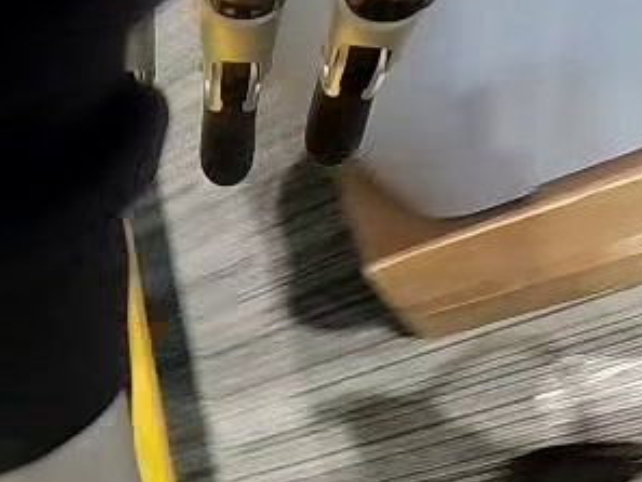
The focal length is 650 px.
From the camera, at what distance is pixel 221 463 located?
26.90 inches

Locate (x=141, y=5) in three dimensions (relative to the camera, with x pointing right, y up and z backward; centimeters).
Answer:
(-1.7, 2.3, -6.3)

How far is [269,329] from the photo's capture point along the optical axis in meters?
0.706

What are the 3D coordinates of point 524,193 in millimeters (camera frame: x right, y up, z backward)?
(115, 26, -414)

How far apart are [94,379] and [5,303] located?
0.066 ft

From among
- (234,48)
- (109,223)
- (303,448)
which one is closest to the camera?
(109,223)

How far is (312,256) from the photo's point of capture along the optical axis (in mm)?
712

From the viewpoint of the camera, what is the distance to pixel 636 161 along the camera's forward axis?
402 millimetres

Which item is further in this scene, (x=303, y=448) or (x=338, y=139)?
(x=303, y=448)

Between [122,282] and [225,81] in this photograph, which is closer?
[122,282]

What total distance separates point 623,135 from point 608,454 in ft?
1.086

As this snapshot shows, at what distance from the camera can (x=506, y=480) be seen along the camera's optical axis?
2.011ft

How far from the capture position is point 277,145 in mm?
755

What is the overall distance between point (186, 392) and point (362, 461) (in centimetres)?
20.5

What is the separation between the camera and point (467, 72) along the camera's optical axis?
0.994 ft

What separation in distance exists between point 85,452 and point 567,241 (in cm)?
44.3

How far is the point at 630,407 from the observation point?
1.983 feet

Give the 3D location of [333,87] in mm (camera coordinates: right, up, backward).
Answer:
(2, 33, -147)

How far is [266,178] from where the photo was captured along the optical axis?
0.749 m

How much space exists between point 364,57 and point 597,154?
0.951ft

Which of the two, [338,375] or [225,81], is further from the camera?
[338,375]

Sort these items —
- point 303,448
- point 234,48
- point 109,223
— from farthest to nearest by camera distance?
1. point 303,448
2. point 234,48
3. point 109,223

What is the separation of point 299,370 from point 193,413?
0.432 feet
